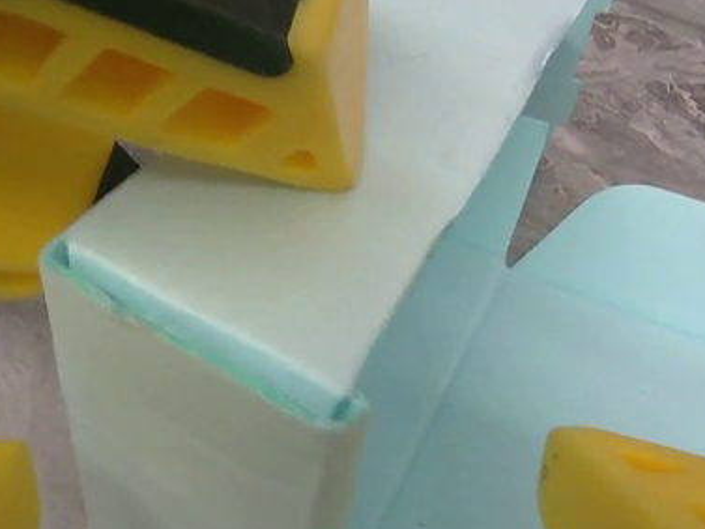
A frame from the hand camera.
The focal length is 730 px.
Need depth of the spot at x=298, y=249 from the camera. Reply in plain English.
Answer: It's about 8.9cm away.
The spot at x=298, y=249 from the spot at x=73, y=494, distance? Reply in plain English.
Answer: I'd say 11.3cm.
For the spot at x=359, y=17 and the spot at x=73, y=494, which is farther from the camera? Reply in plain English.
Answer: The farther one is the spot at x=73, y=494.
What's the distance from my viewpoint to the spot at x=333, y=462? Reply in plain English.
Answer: Around 8.1cm.
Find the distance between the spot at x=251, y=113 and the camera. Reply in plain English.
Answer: Maybe 8.3cm.
